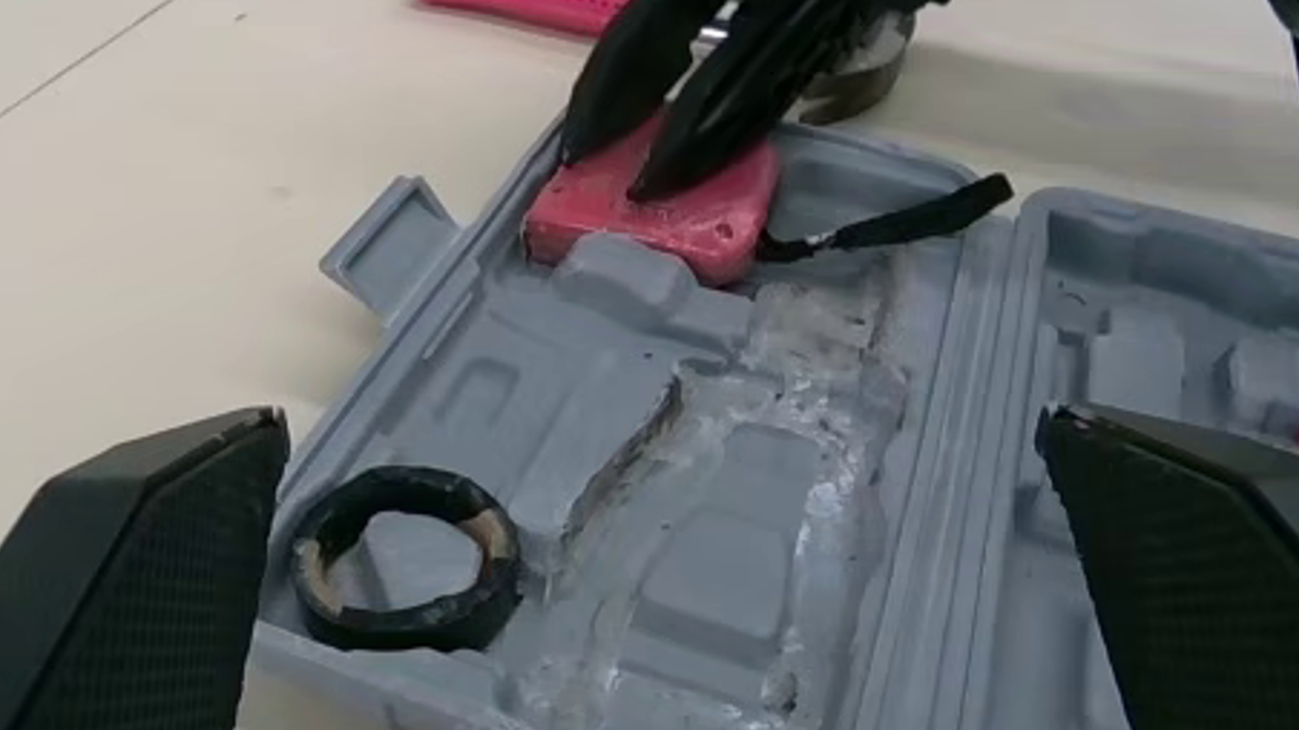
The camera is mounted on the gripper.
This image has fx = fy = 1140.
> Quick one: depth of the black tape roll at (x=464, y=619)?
20.1 cm
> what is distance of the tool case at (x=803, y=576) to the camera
21.8 cm
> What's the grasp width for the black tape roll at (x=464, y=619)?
4.1 cm
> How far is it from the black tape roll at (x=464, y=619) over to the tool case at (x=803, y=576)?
6.6 cm
